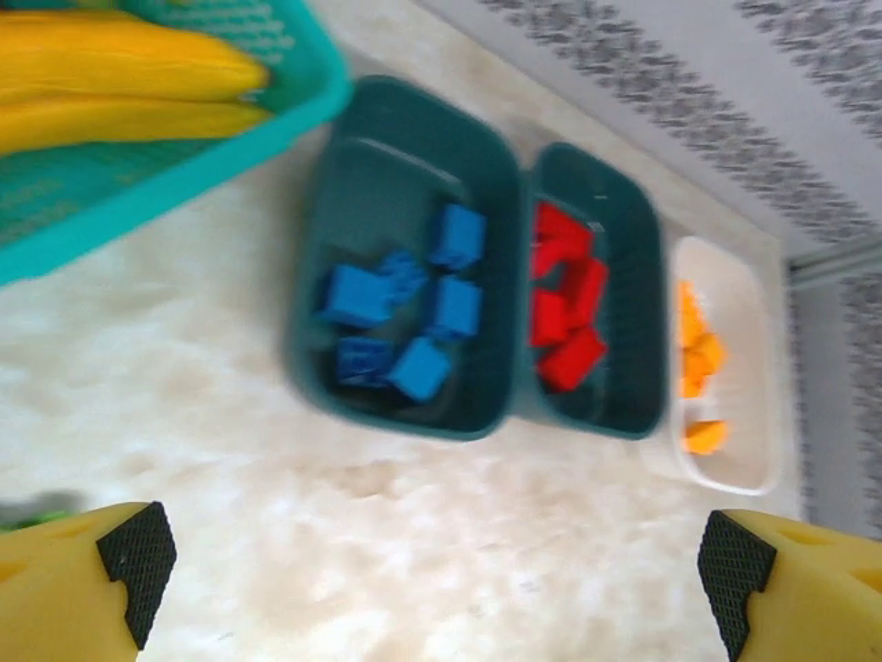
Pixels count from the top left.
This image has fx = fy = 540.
Find: distance between gripper tips and the teal tub at (69,199).
(1) 0.681m
(2) 0.155m
(3) 0.325m
3
Find: distance between gripper tips and the blue lego at (458,248).
(1) 0.342m
(2) 0.169m
(3) 0.084m
1
